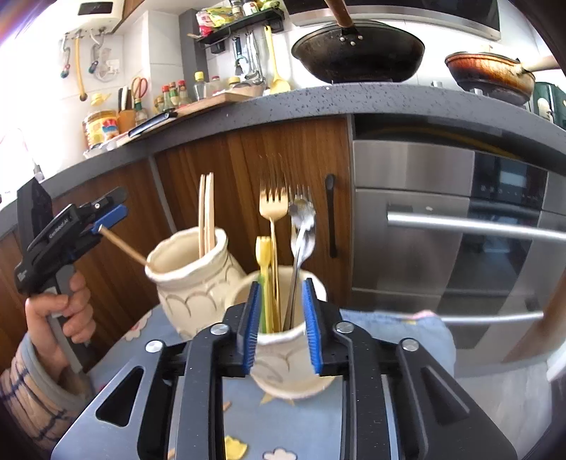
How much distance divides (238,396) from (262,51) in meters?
1.091

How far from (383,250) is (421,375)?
13.33 inches

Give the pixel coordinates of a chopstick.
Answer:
(123, 246)

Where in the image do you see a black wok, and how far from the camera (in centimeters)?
(357,53), 31.9 centimeters

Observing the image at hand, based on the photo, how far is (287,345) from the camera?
137mm

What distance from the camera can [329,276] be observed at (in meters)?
0.434

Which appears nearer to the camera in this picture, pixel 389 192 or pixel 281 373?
pixel 281 373

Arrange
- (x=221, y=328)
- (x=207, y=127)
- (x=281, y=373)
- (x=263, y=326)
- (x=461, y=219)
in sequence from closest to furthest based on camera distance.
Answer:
(x=221, y=328) < (x=281, y=373) < (x=263, y=326) < (x=461, y=219) < (x=207, y=127)

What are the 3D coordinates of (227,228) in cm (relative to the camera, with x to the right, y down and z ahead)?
(-12.5, -1.3, 47.8)

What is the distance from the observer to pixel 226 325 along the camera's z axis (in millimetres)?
79

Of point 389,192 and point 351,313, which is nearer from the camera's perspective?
point 351,313

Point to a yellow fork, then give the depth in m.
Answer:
(263, 254), 0.178 m

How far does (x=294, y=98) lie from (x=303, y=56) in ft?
0.936

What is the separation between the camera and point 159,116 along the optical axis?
0.933 ft

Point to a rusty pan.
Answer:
[488,74]

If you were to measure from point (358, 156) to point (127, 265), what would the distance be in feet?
1.793

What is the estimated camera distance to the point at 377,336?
0.739 ft

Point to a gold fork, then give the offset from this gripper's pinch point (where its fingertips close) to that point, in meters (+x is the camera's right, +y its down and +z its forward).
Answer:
[273,205], offset (-0.011, -0.063, 0.073)

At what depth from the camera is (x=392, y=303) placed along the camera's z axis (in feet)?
1.327

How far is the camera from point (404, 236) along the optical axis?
1.077ft

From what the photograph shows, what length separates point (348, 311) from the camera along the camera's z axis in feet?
0.912

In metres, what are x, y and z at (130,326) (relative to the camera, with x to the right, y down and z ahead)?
(-0.397, 0.241, 0.425)

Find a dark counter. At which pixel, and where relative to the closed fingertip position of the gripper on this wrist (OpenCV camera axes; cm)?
[318, 102], offset (4.6, -21.5, 12.7)
